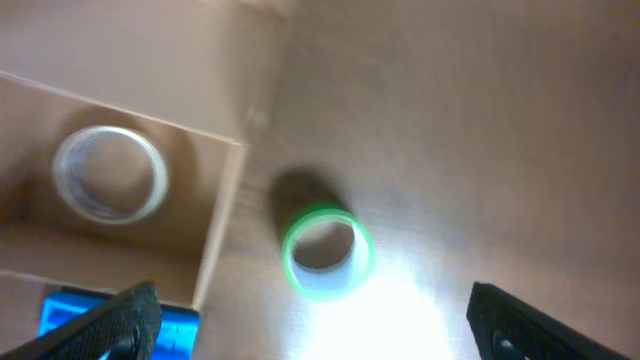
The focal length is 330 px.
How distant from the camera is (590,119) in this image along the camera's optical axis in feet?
1.282

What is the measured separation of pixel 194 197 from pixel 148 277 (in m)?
0.086

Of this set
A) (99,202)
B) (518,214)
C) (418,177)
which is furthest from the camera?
(518,214)

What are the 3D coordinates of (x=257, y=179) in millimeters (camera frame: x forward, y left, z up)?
(341, 62, -1)

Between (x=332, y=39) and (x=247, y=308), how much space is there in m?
0.304

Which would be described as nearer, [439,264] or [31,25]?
[31,25]

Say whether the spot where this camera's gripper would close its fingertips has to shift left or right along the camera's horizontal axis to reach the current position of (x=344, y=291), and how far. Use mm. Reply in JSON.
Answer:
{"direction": "right", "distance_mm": 27}

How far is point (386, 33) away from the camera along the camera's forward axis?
33.8cm

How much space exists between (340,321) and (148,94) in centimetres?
31.2

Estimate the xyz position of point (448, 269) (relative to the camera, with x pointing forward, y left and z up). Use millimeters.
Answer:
(393, -160, -110)

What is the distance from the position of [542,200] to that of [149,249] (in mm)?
458

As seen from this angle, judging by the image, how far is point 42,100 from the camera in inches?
11.74

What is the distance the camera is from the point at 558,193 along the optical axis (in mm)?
400

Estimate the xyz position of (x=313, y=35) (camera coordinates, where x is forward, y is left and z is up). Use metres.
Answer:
(0.327, 0.004, 0.145)

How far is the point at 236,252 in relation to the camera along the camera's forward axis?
0.350 meters

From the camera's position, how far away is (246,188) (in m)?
0.341

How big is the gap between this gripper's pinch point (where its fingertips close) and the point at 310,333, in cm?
31.9

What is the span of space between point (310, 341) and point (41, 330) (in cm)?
27.4

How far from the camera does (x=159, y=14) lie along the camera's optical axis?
0.251 m

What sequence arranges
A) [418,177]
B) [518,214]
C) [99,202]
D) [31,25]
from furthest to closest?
[518,214]
[418,177]
[99,202]
[31,25]

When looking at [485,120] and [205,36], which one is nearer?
[205,36]

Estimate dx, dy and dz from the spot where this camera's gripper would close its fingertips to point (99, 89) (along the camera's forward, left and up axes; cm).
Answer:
(12.7, 15.0, 9.6)

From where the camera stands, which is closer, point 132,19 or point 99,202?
point 132,19

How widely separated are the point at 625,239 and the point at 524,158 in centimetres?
19.7

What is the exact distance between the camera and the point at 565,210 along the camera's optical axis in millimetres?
406

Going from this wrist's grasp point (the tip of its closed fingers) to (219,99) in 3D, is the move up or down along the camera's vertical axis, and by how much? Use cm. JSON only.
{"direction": "up", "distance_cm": 9.5}

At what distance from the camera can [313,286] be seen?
32.6 centimetres
